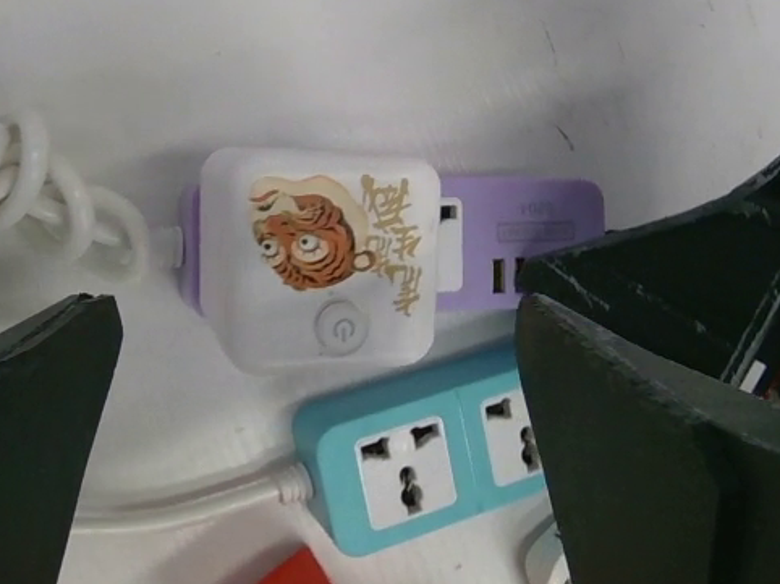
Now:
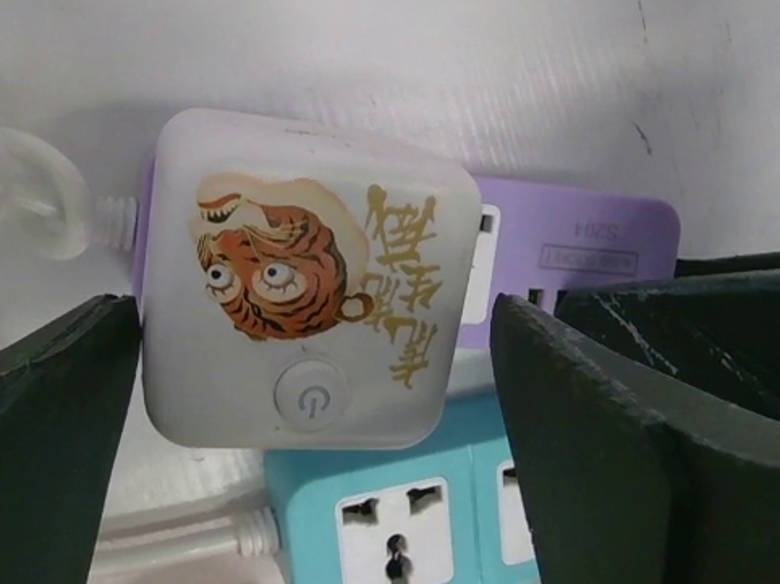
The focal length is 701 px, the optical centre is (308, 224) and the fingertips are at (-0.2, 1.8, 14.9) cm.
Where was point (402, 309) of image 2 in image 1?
[395, 259]
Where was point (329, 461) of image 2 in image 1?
[346, 410]
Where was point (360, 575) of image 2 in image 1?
[381, 502]
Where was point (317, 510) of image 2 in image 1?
[341, 450]
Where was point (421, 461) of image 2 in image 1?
[419, 404]
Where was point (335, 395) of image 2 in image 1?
[358, 324]
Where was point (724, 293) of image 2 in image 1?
[629, 240]
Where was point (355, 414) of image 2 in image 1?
[373, 338]
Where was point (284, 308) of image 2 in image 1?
[315, 266]
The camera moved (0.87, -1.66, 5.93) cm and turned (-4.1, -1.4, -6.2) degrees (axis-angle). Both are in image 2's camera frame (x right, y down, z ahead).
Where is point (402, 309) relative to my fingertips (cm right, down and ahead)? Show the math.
Match in image 1: (395, 259)
Lens distortion: small
With the camera's turn undone = (395, 259) rotated by (4.1, 1.4, 6.2) degrees = (411, 219)
Parallax in y = 219 − 309 = -90 px
Pixels from centre = 219 − 224 = -5 px
Depth = (focal length × move down − pixels from centre × move ahead) / parallax = (701 × (-1.66) − (-5) × 5.93) / (-90) = (-1163.66 − (-29.65)) / (-90) = -1134.01 / (-90) = 12.6 cm
Right of the camera = (x − centre x) × depth / focal length = (402 − 308) × 12.6 / 701 = 1.7 cm
Down from the camera = (y − centre y) × depth / focal length = (309 − 224) × 12.6 / 701 = 1.5 cm
From the fingertips = (right, down, depth) − fingertips = (1.7, 1.5, 12.6) − (-0.2, 1.8, 14.9) = (1.9, -0.3, -2.3) cm
Would the fingertips close on that exact spot? no
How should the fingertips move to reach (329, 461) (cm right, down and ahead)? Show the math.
Match in image 1: (346, 410)
Lens distortion: small
With the camera's turn undone = (346, 410) rotated by (4.1, 1.4, 6.2) degrees = (345, 361)
Parallax in y = 361 − 461 = -100 px
Pixels from centre = 361 − 224 = 137 px
Depth = (focal length × move down − pixels from centre × move ahead) / parallax = (701 × (-1.66) − 137 × 5.93) / (-100) = (-1163.66 − 812.41) / (-100) = -1976.07 / (-100) = 19.8 cm
Right of the camera = (x − centre x) × depth / focal length = (329 − 308) × 19.8 / 701 = 0.6 cm
Down from the camera = (y − centre y) × depth / focal length = (461 − 224) × 19.8 / 701 = 6.7 cm
From the fingertips = (right, down, depth) − fingertips = (0.6, 6.7, 19.8) − (-0.2, 1.8, 14.9) = (0.8, 4.9, 4.9) cm
Would the fingertips close on that exact spot? no
